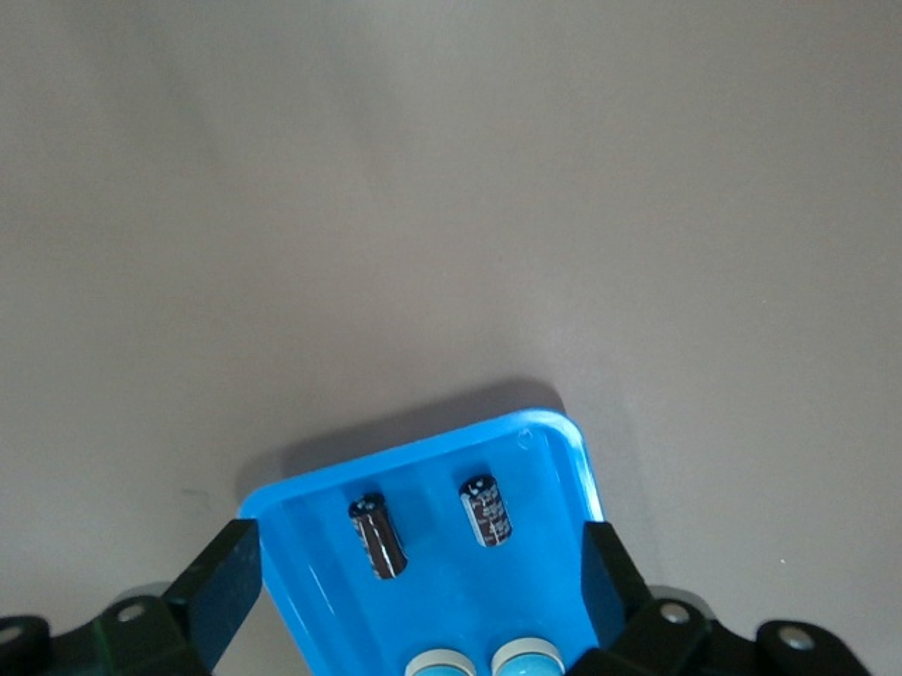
Question: What would a ruler say the dark brown cylindrical capacitor at [368, 513] is, lengthwise? Round it.
Answer: Approximately 0.07 meters.

